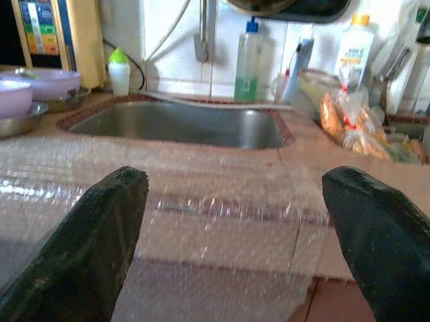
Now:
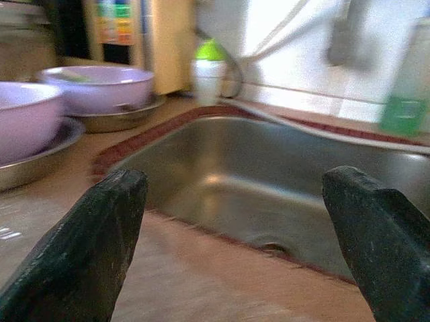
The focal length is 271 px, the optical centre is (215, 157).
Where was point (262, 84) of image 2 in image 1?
[158, 79]
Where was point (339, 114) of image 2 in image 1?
[212, 93]
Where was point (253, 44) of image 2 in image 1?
[147, 51]
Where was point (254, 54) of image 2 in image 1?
[149, 58]
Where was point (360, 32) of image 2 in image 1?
[214, 42]
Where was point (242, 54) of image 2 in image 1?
[141, 58]
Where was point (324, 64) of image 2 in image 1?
[197, 62]
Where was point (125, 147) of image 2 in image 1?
[72, 119]
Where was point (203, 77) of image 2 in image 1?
[117, 75]
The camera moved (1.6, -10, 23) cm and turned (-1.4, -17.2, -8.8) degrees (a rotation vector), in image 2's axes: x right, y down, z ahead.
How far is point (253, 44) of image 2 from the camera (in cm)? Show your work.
Same point in image 1: (147, 51)
Lens distortion: small
Without the rotation = (147, 51) rotated by (1.4, 17.2, 8.8) degrees = (246, 43)
Parallax in x = 246 - 253 = -7 px, too small to triangulate
Estimated depth ~ 52.1 cm
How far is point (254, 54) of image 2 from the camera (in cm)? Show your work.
Same point in image 1: (149, 58)
Lens distortion: small
Without the rotation = (149, 58) rotated by (1.4, 17.2, 8.8) degrees = (247, 50)
Parallax in x = 247 - 254 = -7 px, too small to triangulate
Estimated depth ~ 52.6 cm
